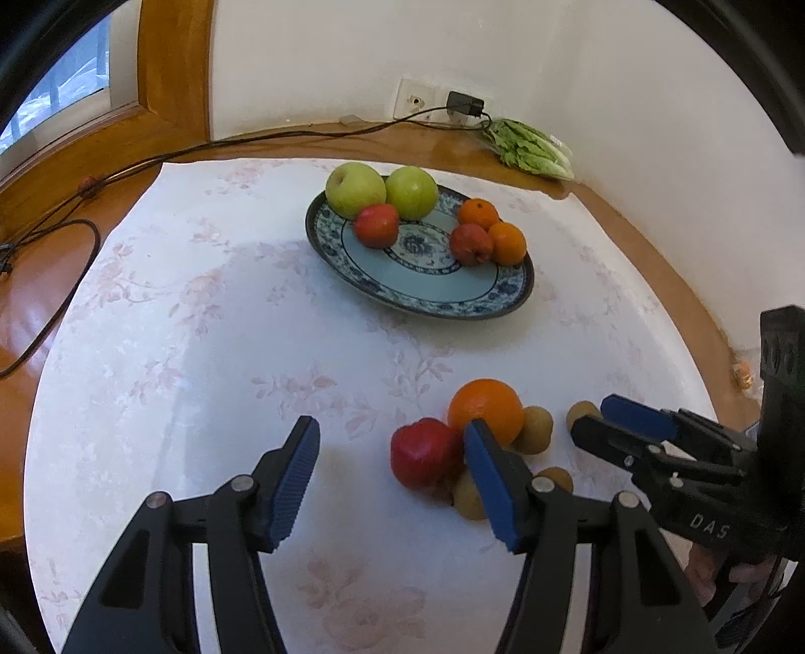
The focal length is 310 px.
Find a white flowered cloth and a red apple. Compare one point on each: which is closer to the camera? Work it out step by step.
White flowered cloth: pixel (208, 328), depth ≈ 15.1 cm
Red apple: pixel (376, 226), depth ≈ 19.1 cm
Comparison: 15.1 < 19.1
Answer: white flowered cloth
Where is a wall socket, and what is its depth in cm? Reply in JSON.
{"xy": [415, 96], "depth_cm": 44.2}
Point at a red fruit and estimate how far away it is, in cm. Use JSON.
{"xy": [426, 451], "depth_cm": 11.4}
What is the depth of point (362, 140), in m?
0.384
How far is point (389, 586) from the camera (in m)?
0.099
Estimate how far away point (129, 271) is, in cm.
16.0
